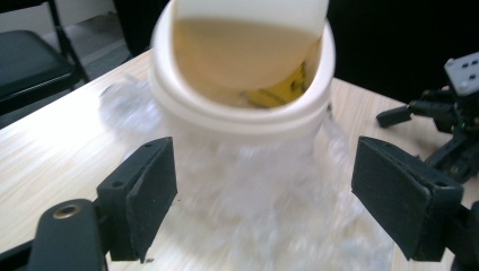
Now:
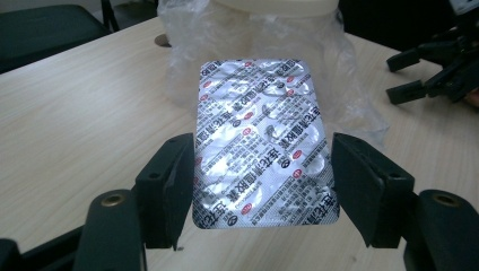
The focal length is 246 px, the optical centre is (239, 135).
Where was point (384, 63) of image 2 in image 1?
[373, 118]
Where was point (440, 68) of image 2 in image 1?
[429, 115]
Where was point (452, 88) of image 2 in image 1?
[458, 173]
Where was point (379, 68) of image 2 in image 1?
[367, 123]
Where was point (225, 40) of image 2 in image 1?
[190, 162]
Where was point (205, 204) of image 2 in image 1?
moved
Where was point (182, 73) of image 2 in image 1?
hidden
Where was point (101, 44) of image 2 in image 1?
[43, 118]
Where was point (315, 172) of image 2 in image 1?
out of view
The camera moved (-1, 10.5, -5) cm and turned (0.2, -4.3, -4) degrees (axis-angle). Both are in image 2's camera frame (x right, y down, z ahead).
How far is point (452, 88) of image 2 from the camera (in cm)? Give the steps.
Same point in image 1: (458, 173)
Lens distortion: small
Corrected for the turn = (458, 173) rotated by (-0.2, 4.3, 4) degrees = (490, 194)
Disparity in y = 194 - 88 = 106 px
Pixels from centre = 194 - 135 = 59 px
Depth = (focal length * move down - pixels from centre * move ahead) / disparity = (246 * 10.5 - 59 * (-5)) / 106 = (2583 - (-295)) / 106 = 2878 / 106 = 27.2 cm
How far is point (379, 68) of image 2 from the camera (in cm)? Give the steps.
Same point in image 1: (367, 123)
Lens distortion: small
Corrected for the turn = (367, 123) rotated by (-0.2, 4.3, 4) degrees = (392, 133)
Disparity in y = 133 - 68 = 65 px
Pixels from centre = 133 - 135 = -2 px
Depth = (focal length * move down - pixels from centre * move ahead) / disparity = (246 * 10.5 - (-2) * (-5)) / 65 = (2583 - 10) / 65 = 2573 / 65 = 39.6 cm
